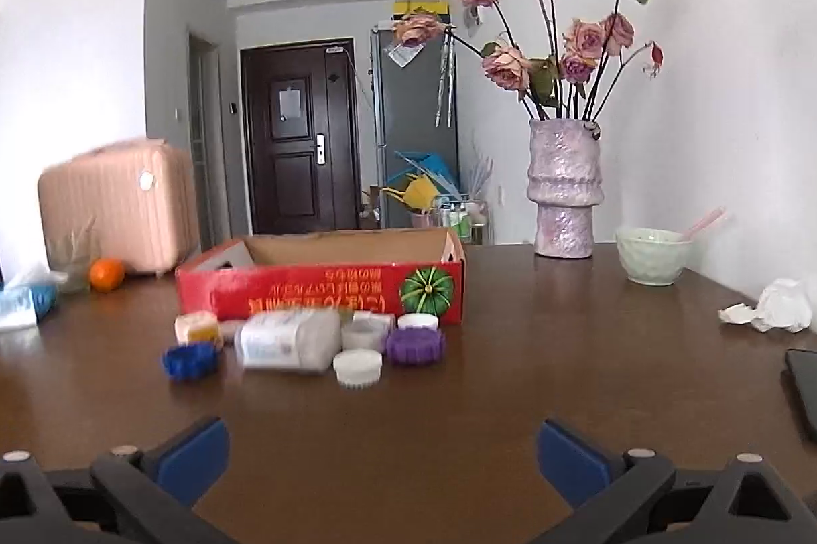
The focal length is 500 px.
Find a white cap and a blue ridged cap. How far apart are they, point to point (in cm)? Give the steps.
White cap: at (358, 368), depth ≈ 39.8 cm
Blue ridged cap: at (191, 361), depth ≈ 41.1 cm
Offset in the image plane ≈ 14.8 cm
Depth offset = 41.1 - 39.8 = 1.3 cm
Total distance = √(offset in the image plane² + depth offset²) = √(14.8² + 1.3²) = 14.9 cm
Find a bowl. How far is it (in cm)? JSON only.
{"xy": [652, 256], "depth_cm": 60.0}
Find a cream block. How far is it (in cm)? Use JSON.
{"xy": [198, 329], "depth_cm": 46.2}
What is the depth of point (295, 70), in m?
4.485
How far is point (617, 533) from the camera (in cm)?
6.3
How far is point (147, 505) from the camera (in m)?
0.067
